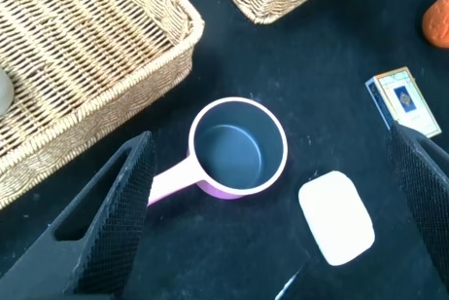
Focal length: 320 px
How wide is the white soap bar at x=330, y=202 where the fingers would close on it, in inches? Format: JSON

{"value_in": 2.4}

Camera distance of the white soap bar at x=330, y=202, in inches? Format: JSON

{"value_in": 12.4}

